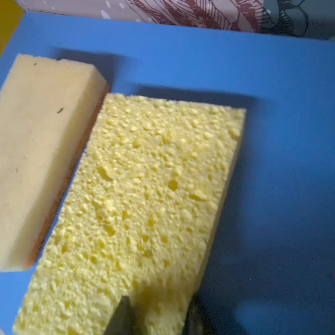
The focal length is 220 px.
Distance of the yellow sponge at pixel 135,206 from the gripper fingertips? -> 4.0 cm
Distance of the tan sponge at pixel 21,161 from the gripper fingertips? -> 10.5 cm
